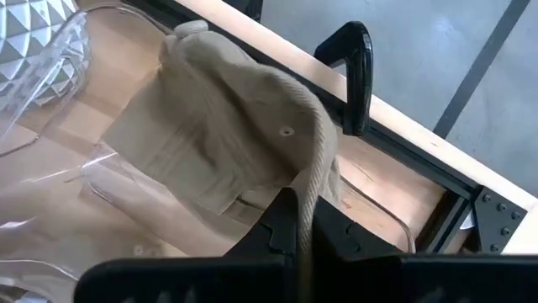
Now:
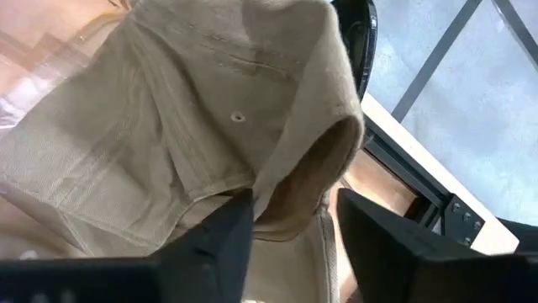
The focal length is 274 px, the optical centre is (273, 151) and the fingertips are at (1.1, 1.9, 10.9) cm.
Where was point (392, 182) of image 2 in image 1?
[418, 179]
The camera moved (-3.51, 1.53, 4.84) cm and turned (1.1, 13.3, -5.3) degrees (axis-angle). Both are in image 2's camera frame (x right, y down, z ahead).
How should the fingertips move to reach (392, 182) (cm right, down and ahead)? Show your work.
Same point in image 1: (418, 179)
Lens distortion: small
Corrected for the turn = (418, 179) rotated by (-1.1, -13.3, 5.3) degrees = (342, 191)
Shift in x = 342 - 392 = -50 px
Pixels from centre = 342 - 273 = 69 px
Depth = (focal length × move right - pixels from centre × move ahead) / shift = (274 × (-3.51) - 69 × 4.84) / (-50) = (-961.74 - 333.96) / (-50) = -1295.7 / (-50) = 25.9 cm
Right of the camera ≈ 11.5 cm
Down from the camera ≈ 2.9 cm
From the fingertips = (right, down, depth) - fingertips = (11.5, 2.9, 25.9) - (1.1, 1.9, 10.9) = (10.4, 1.0, 15.0) cm
Between the fingers? no
